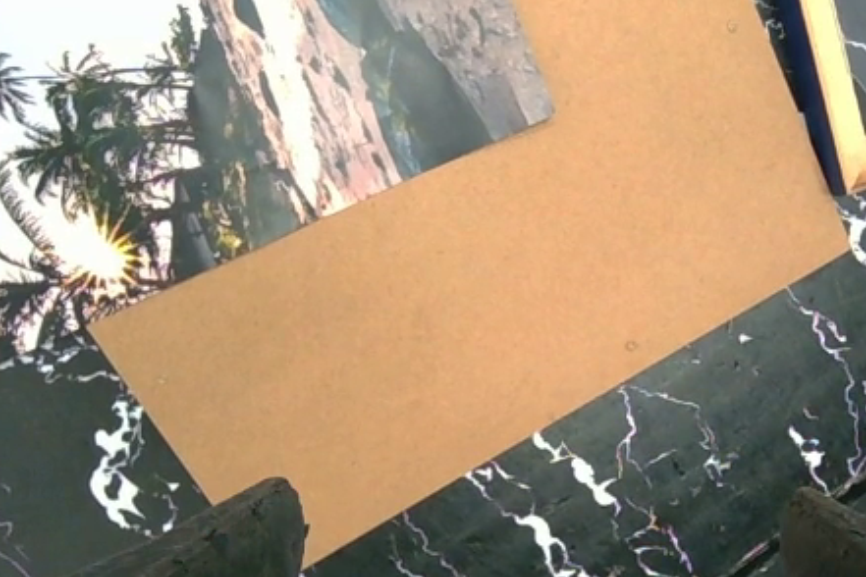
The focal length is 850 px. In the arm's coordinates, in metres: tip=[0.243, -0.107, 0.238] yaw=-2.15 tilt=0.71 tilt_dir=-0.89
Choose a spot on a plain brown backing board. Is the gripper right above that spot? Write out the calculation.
Plain brown backing board: pixel (362, 358)
Where the gripper would land: (415, 333)
Error right in the image ≈ -0.022 m
Error up in the image ≈ -0.010 m
Image right, in the arm's axes = (cos(yaw), sin(yaw)) = (cos(-2.15), sin(-2.15)) = (-0.547, -0.837)
Image up, in the arm's axes = (-sin(yaw), cos(yaw)) = (0.837, -0.547)
Move = error right × image right + error up × image up = -0.022 × (-0.547, -0.837) + (-0.010) × (0.837, -0.547) = (0.004, 0.024) m
Goal = tip + move = (0.243, -0.107) + (0.004, 0.024) = (0.247, -0.083) m
Length of the move = √(0.004² + 0.024²) = 0.024 m
Lined up (within 0.02 m)? 0.024 ≥ 0.02, so no
